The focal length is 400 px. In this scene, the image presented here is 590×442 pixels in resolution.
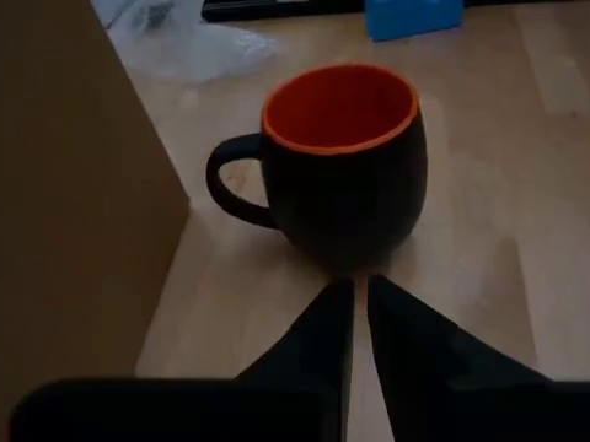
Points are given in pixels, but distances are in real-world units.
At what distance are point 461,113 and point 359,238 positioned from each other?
21.9 cm

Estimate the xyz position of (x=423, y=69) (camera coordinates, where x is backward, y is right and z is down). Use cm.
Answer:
(-43.4, 14.3, -16.9)

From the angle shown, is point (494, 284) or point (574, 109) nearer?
point (494, 284)

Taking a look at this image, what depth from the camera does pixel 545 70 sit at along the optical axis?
0.392 m

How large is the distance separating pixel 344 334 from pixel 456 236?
8.90 inches

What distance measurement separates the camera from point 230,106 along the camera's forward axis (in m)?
0.444

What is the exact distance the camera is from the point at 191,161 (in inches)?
15.23

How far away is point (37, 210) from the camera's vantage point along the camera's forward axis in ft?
0.598

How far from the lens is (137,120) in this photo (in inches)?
10.38

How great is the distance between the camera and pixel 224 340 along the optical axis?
0.251 m

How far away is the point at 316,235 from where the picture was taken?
225 mm

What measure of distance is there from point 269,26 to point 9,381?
54.7 cm

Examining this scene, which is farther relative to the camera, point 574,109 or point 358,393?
point 574,109

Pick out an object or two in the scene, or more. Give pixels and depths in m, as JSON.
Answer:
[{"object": "mug", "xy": [341, 160], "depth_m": 0.192}]

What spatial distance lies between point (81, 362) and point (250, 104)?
0.313m

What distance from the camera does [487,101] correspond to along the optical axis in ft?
1.226

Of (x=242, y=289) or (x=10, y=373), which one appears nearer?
(x=10, y=373)

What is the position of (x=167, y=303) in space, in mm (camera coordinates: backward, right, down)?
(-278, -87, 57)
